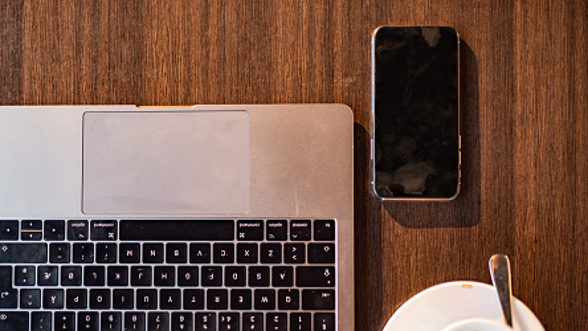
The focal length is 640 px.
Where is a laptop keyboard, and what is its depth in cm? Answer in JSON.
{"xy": [167, 285], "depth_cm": 52.8}
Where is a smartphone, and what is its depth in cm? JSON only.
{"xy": [415, 113], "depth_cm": 52.2}
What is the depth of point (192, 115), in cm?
53.1
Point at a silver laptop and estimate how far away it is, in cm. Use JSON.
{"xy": [166, 237], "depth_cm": 52.9}
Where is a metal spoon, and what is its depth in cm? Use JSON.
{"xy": [506, 303], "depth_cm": 50.8}
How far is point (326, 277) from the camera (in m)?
0.52
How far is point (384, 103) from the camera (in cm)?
52.5
